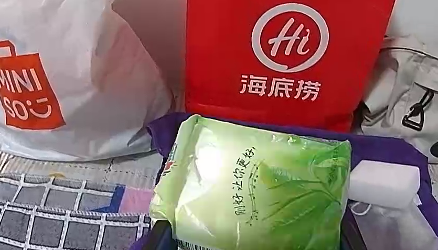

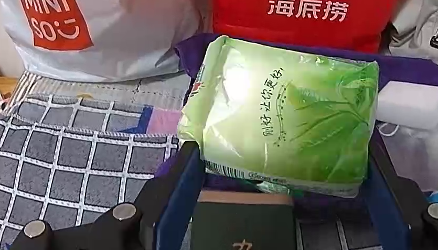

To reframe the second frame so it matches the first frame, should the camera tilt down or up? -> up
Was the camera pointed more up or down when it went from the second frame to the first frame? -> up
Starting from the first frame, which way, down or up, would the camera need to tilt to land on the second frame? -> down
